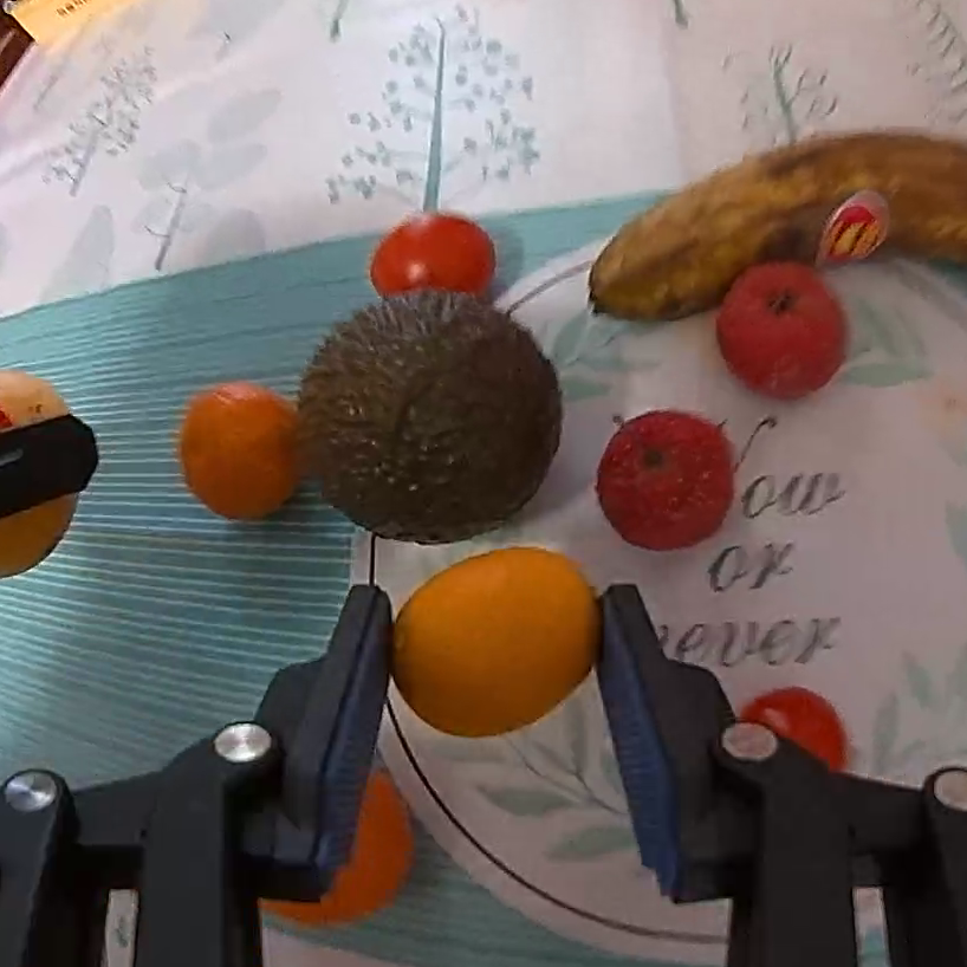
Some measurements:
In terms of distance to the camera, between the white plate and the small orange-yellow citrus the larger belongs to the white plate.
Out of the brown spiky fruit and the spotted banana, closest to the camera is the brown spiky fruit.
In reality, the brown spiky fruit is 6.2 cm wide.
